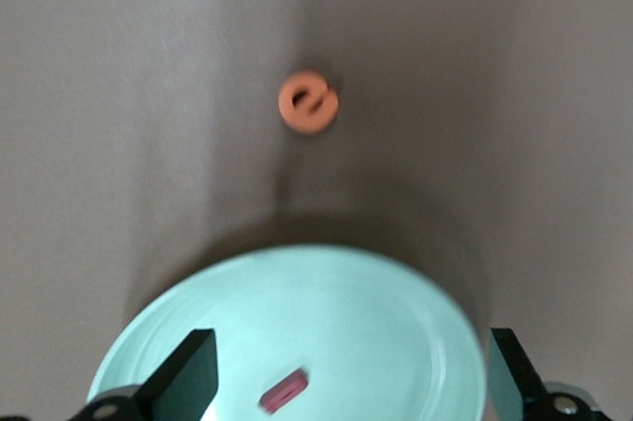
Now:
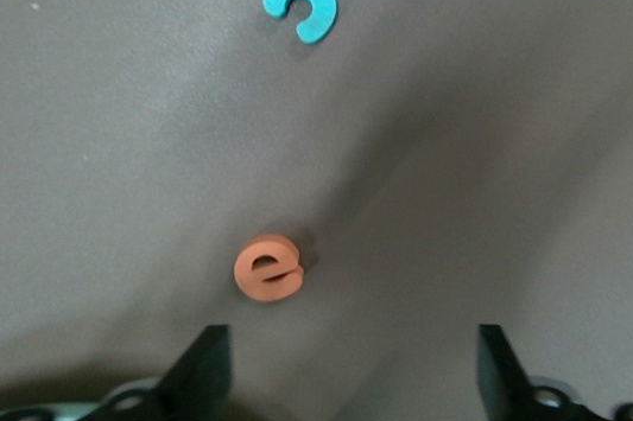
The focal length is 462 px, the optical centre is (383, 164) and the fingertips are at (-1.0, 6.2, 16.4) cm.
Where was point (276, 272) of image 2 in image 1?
[314, 100]
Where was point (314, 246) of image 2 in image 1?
[333, 70]
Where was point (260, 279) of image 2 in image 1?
[305, 112]
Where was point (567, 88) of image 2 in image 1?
out of view
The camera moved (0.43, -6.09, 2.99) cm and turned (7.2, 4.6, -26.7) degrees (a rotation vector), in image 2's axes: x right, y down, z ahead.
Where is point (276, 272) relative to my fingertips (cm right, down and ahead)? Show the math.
Match in image 1: (314, 100)
Lens distortion: small
Corrected for the turn = (314, 100) rotated by (-7.2, -4.6, 26.7) degrees = (301, 123)
Shift in y = 123 - 272 = -149 px
Pixels from centre = 123 - 164 = -41 px
Depth = (focal length · move down - pixels from centre · move ahead) / shift = (462 · (-6.09) - (-41) · 2.99) / (-149) = (-2813.58 - (-122.59)) / (-149) = -2690.99 / (-149) = 18.1 cm
Right of the camera = (x - centre x) · depth / focal length = (276 - 383) · 18.1 / 462 = -4.2 cm
Down from the camera = (y - centre y) · depth / focal length = (272 - 164) · 18.1 / 462 = 4.2 cm
From the fingertips = (right, down, depth) - fingertips = (-4.2, 4.2, 18.1) - (-1.0, 6.2, 16.4) = (-3.2, -2.0, 1.7) cm
Between the fingers? no
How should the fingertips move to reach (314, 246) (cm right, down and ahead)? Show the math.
Match in image 1: (333, 70)
Lens distortion: small
Corrected for the turn = (333, 70) rotated by (-7.2, -4.6, 26.7) degrees = (332, 106)
Shift in y = 106 - 246 = -140 px
Pixels from centre = 106 - 164 = -58 px
Depth = (focal length · move down - pixels from centre · move ahead) / shift = (462 · (-6.09) - (-58) · 2.99) / (-140) = (-2813.58 - (-173.42)) / (-140) = -2640.16 / (-140) = 18.9 cm
Right of the camera = (x - centre x) · depth / focal length = (314 - 383) · 18.9 / 462 = -2.8 cm
Down from the camera = (y - centre y) · depth / focal length = (246 - 164) · 18.9 / 462 = 3.4 cm
From the fingertips = (right, down, depth) - fingertips = (-2.8, 3.4, 18.9) - (-1.0, 6.2, 16.4) = (-1.8, -2.8, 2.5) cm
Between the fingers? no
